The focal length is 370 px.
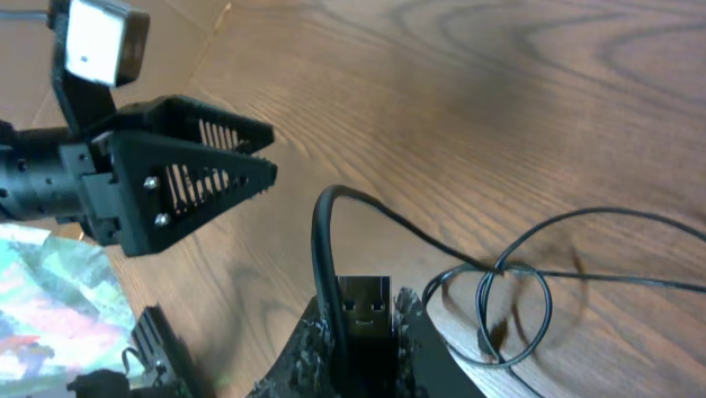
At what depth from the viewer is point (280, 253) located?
0.53 meters

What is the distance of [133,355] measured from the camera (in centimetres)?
58.8

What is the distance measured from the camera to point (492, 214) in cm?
37.7

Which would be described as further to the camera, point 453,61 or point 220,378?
point 220,378

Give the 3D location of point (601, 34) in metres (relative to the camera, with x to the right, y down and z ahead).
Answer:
(0.252, -0.167, 0.366)

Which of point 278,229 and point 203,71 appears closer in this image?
point 278,229

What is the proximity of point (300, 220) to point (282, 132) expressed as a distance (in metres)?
0.17

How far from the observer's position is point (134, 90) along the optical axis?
836 millimetres

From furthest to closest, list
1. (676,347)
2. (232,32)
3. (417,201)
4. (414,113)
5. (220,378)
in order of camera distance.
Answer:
(232,32) → (220,378) → (414,113) → (417,201) → (676,347)

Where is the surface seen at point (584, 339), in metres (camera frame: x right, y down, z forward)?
(0.194, 0.118, 0.304)

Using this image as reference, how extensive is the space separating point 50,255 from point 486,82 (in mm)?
1020

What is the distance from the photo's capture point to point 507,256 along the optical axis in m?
0.36

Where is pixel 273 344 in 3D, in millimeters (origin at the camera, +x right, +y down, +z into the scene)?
(-108, 197, 494)

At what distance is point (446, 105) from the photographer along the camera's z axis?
1.461 feet

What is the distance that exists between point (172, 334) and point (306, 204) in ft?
1.13

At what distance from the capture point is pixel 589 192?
0.33 m

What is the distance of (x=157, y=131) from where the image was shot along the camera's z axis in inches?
9.44

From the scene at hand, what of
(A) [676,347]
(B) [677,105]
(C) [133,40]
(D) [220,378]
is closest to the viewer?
(C) [133,40]

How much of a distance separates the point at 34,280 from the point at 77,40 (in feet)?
3.16

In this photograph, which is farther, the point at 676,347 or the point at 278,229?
the point at 278,229

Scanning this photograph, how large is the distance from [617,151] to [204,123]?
1.180ft

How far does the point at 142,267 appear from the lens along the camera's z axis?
74.9 cm

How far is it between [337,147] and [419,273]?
0.22m
